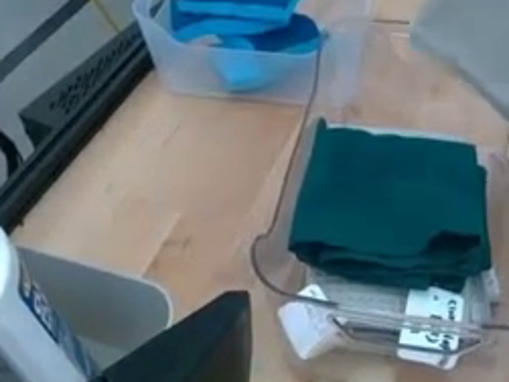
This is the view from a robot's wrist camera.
If the dark green cloth seen at column 390, row 218 gets towed away from the middle of the image, which side goes last, left or right?
Left

On a centred gripper, which side is a bumper pad against the white tag seen at column 434, row 303 least needed, right or left?
Left

